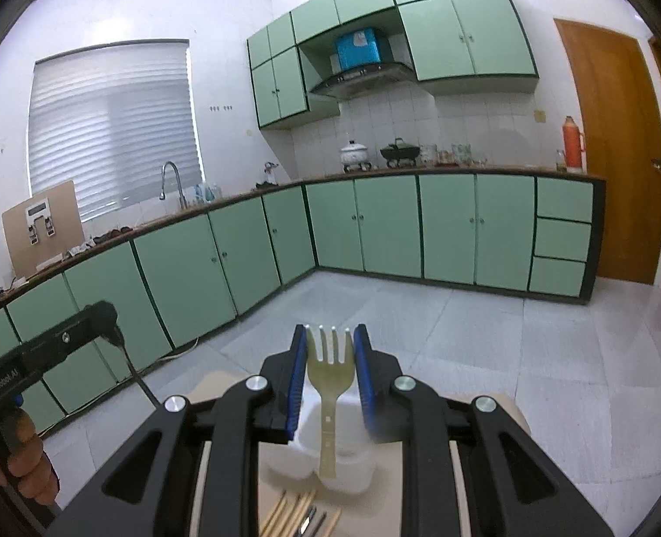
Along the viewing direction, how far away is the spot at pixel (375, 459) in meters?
approx. 0.3 metres

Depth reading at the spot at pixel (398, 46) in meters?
approx. 1.6 metres

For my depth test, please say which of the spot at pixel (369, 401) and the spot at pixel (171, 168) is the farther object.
the spot at pixel (171, 168)

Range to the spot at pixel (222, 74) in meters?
approx. 1.8 metres

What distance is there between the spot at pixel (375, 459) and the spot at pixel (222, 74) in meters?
approx. 2.7 metres

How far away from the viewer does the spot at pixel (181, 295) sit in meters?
approx. 1.4 metres

